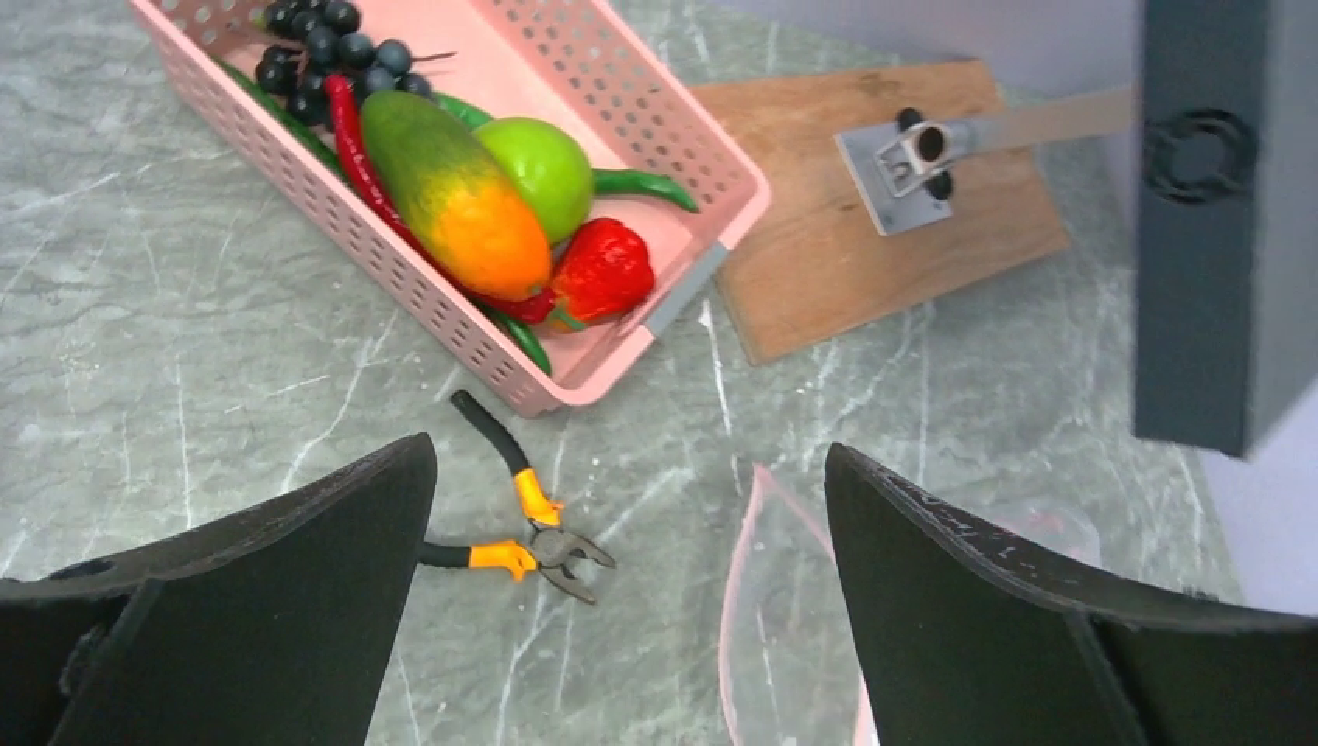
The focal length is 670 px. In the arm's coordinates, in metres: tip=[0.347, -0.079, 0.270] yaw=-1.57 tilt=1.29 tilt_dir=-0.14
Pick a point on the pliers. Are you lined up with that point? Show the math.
Pliers: at (555, 544)
Where the gripper would land, going straight down: (445, 556)
Gap right in the picture ~ 0.060 m
Gap up in the picture ~ 0.010 m
Picture right, in the arm's axes = (cos(yaw), sin(yaw)) = (cos(-1.57), sin(-1.57)) = (0.001, -1.000)
Picture up, in the arm's axes = (-sin(yaw), cos(yaw)) = (1.000, 0.001)
Move = gap right * picture right + gap up * picture up = 0.060 * (0.001, -1.000) + 0.010 * (1.000, 0.001) = (0.010, -0.060) m
New position = tip + move = (0.347, -0.079) + (0.010, -0.060) = (0.357, -0.139) m
Distance to move = sqrt(0.010**2 + (-0.060)**2) = 0.061 m
Lined up (within 0.02 m)? 0.061 >= 0.02, so no
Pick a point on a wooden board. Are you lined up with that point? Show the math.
Wooden board: at (816, 275)
Where the gripper would land, going straight down: (445, 556)
Gap right in the picture ~ 0.253 m
Gap up in the picture ~ 0.225 m
Picture right, in the arm's axes = (cos(yaw), sin(yaw)) = (cos(-1.57), sin(-1.57)) = (0.001, -1.000)
Picture up, in the arm's axes = (-sin(yaw), cos(yaw)) = (1.000, 0.001)
Move = gap right * picture right + gap up * picture up = 0.253 * (0.001, -1.000) + 0.225 * (1.000, 0.001) = (0.225, -0.253) m
New position = tip + move = (0.347, -0.079) + (0.225, -0.253) = (0.572, -0.332) m
Distance to move = sqrt(0.225**2 + (-0.253)**2) = 0.339 m
Lined up (within 0.02 m)? 0.339 >= 0.02, so no
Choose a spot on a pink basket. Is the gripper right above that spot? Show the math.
Pink basket: at (550, 62)
Where the gripper would land, going straight down: (445, 556)
Gap right in the picture ~ 0.026 m
Gap up in the picture ~ 0.324 m
Picture right, in the arm's axes = (cos(yaw), sin(yaw)) = (cos(-1.57), sin(-1.57)) = (0.001, -1.000)
Picture up, in the arm's axes = (-sin(yaw), cos(yaw)) = (1.000, 0.001)
Move = gap right * picture right + gap up * picture up = 0.026 * (0.001, -1.000) + 0.324 * (1.000, 0.001) = (0.324, -0.026) m
New position = tip + move = (0.347, -0.079) + (0.324, -0.026) = (0.671, -0.105) m
Distance to move = sqrt(0.324**2 + (-0.026)**2) = 0.325 m
Lined up (within 0.02 m)? 0.325 >= 0.02, so no
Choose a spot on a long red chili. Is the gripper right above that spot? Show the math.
Long red chili: at (345, 123)
Where the gripper would land, going straight down: (445, 556)
Gap right in the picture ~ -0.084 m
Gap up in the picture ~ 0.201 m
Picture right, in the arm's axes = (cos(yaw), sin(yaw)) = (cos(-1.57), sin(-1.57)) = (0.001, -1.000)
Picture up, in the arm's axes = (-sin(yaw), cos(yaw)) = (1.000, 0.001)
Move = gap right * picture right + gap up * picture up = -0.084 * (0.001, -1.000) + 0.201 * (1.000, 0.001) = (0.201, 0.084) m
New position = tip + move = (0.347, -0.079) + (0.201, 0.084) = (0.548, 0.005) m
Distance to move = sqrt(0.201**2 + 0.084**2) = 0.218 m
Lined up (within 0.02 m)? 0.218 >= 0.02, so no
